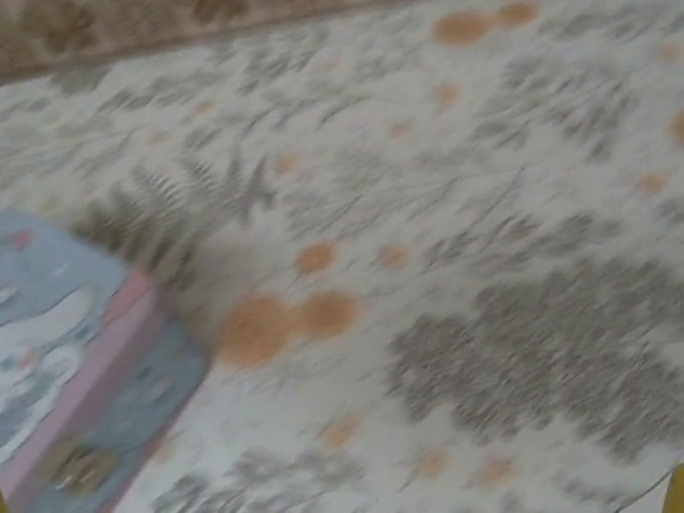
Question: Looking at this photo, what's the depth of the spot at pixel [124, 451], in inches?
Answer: Around 12.4 in.

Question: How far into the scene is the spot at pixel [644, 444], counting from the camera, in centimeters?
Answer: The camera is 28.9 cm from the spot at pixel [644, 444].

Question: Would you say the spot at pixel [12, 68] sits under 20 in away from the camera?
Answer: no

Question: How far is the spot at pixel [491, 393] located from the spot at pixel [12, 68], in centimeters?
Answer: Roughly 52.9 cm in a straight line.

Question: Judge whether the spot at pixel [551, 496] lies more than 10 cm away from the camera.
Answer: yes

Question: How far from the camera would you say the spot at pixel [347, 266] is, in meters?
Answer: Roughly 0.377 m from the viewpoint.

